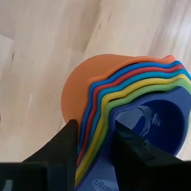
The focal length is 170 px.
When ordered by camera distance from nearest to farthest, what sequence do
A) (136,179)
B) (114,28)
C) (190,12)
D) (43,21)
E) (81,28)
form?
(136,179), (43,21), (81,28), (114,28), (190,12)

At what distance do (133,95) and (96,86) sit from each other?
2.0 centimetres

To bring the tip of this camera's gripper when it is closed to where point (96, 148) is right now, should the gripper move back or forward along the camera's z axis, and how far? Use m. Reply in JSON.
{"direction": "back", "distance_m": 0.021}

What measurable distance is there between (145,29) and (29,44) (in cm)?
19.2

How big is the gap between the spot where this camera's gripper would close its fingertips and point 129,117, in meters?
0.023

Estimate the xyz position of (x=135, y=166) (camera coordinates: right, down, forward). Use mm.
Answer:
(15, 28, 69)

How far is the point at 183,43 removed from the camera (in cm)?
34.6

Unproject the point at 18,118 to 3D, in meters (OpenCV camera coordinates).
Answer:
(-0.098, 0.029, 0.211)

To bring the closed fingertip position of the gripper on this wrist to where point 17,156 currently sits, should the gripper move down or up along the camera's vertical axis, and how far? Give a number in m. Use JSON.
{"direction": "down", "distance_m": 0.061}

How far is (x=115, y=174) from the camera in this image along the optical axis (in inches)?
3.58

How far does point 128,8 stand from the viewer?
275mm

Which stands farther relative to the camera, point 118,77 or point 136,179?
point 118,77

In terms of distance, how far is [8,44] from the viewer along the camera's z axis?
196 millimetres

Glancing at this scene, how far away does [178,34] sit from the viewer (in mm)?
336

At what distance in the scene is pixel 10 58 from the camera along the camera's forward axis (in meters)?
0.199

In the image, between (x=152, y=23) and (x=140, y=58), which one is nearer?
(x=140, y=58)

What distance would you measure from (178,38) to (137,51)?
3.92 inches

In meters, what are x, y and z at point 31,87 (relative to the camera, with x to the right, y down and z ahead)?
(-0.083, -0.010, 0.215)

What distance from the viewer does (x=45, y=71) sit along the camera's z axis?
222mm

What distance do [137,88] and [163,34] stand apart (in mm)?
265

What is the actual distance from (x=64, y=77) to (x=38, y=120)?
6.7 cm

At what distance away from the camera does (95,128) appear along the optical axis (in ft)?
0.291

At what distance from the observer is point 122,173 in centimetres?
8.2

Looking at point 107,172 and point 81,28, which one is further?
point 81,28

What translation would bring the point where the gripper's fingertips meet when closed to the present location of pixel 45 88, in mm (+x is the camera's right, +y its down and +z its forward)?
(-65, -29, 115)

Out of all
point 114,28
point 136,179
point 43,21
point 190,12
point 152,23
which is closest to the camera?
point 136,179
